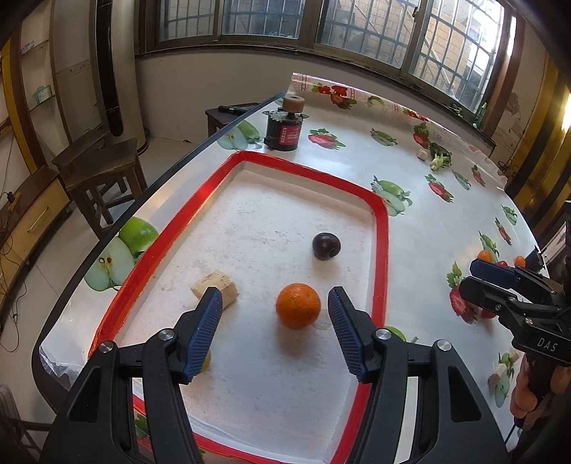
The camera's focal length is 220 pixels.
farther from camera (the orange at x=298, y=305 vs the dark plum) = the dark plum
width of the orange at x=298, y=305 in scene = 34 mm
